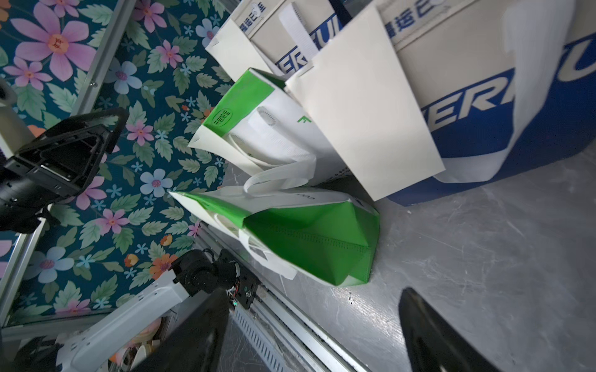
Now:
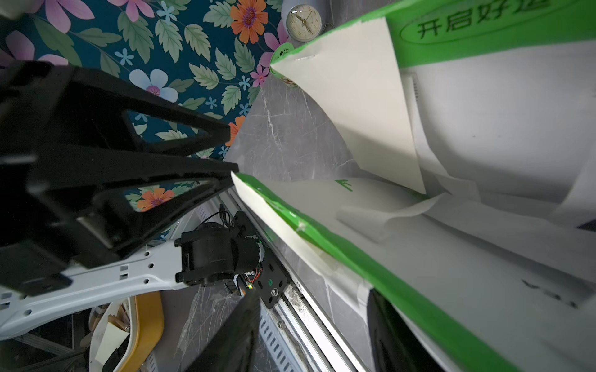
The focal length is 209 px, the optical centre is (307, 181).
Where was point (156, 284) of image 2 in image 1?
[163, 292]
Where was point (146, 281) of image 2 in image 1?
[155, 293]
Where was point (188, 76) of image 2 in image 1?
[178, 167]
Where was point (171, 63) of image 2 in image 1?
[166, 163]
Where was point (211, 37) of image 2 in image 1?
hidden
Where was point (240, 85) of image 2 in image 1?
[216, 164]
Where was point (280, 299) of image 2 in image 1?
[254, 299]
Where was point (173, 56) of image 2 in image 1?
[168, 158]
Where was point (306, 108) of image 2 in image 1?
hidden
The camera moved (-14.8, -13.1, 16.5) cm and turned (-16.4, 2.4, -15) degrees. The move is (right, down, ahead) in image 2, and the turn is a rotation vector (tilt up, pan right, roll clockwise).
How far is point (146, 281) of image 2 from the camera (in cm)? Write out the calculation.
Same point in image 1: (155, 293)
Lens distortion: small, but non-square pixels can throw off triangulation
Depth ≈ 27.9 cm
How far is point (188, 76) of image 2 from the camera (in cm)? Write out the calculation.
Same point in image 1: (178, 167)
Lens distortion: small, but non-square pixels can throw off triangulation
Depth ≈ 48.3 cm
